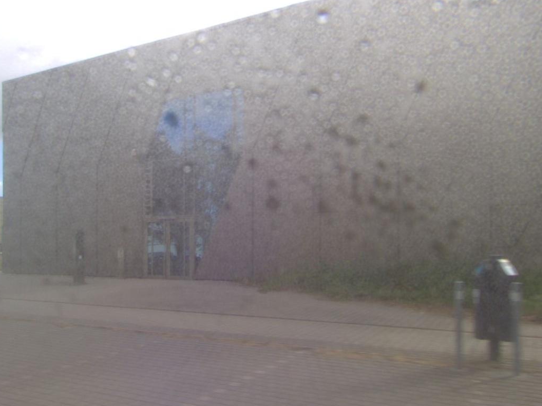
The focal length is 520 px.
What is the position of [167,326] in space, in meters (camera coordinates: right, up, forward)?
(-2.03, -2.31, 9.81)

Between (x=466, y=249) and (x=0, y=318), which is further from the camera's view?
(x=466, y=249)

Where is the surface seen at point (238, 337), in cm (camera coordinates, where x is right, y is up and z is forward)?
(-56, -221, 869)

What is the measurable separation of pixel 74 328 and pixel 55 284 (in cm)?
1013

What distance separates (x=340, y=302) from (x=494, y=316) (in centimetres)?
635

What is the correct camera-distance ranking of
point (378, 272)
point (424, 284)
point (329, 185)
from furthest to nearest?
point (329, 185) > point (378, 272) > point (424, 284)

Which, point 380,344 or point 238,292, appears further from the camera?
point 238,292

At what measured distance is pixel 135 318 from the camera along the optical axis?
10.8 m

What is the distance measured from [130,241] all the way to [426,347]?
55.7ft

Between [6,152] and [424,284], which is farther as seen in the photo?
[6,152]

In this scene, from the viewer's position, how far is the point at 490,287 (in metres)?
7.18

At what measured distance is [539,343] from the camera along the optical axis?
8382mm

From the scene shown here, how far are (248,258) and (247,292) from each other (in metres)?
4.33

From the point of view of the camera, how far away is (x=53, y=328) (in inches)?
379

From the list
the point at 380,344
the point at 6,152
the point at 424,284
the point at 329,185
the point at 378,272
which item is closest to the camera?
the point at 380,344

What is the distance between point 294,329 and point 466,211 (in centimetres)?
921

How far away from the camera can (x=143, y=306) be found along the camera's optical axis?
12.7m

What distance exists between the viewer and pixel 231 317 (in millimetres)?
10961

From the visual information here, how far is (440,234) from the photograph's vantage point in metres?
16.8

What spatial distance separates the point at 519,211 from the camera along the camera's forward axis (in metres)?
16.0

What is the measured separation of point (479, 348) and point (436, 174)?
9.81 meters

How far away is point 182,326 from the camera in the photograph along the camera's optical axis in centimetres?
985

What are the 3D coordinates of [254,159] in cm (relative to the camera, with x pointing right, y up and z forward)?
(-66, 160, 2014)
